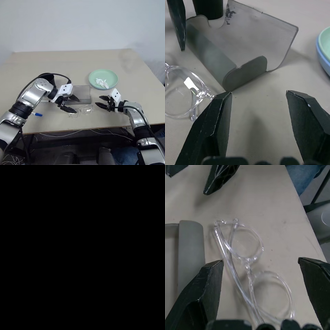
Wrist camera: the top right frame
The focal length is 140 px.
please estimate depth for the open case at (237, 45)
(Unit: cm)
20.9 cm
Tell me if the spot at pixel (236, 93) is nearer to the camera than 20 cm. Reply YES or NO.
YES
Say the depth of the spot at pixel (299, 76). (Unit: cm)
16.8 cm
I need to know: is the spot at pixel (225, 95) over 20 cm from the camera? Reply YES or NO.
NO
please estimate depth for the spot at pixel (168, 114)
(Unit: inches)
5.0 in
